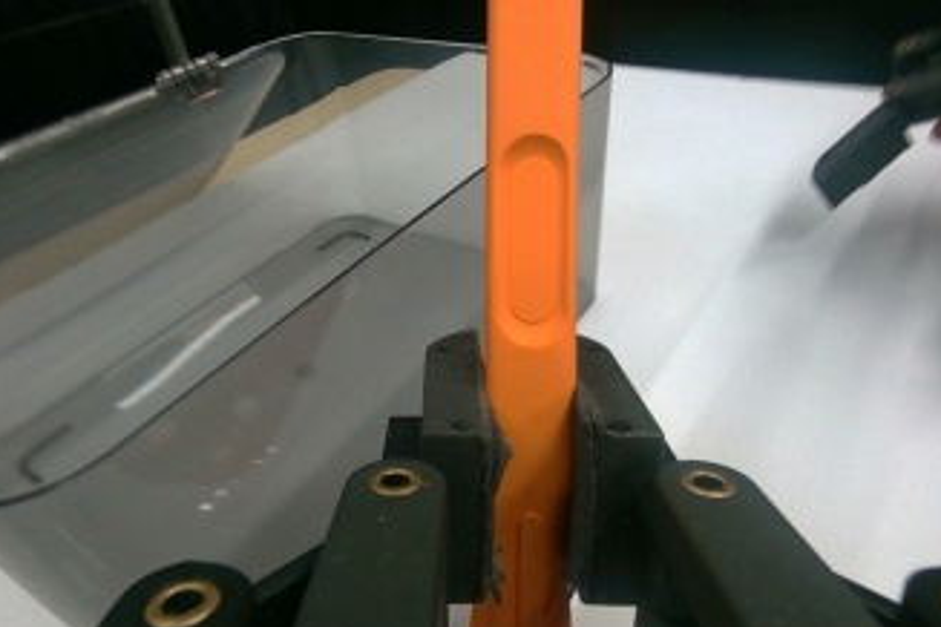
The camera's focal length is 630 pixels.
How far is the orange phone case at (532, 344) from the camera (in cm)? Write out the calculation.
Physical size ~ 1.2 cm
Edge pixels: (486, 344), (572, 345)
Size in the image = sqrt((572 - 486)**2 + (345 - 344)**2) = 86 px
Distance = focal length * physical size / size in the image = 630 * 1.2 / 86 = 8.8 cm
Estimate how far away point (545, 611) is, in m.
0.088
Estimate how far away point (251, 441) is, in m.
0.128
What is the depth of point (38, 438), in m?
0.247
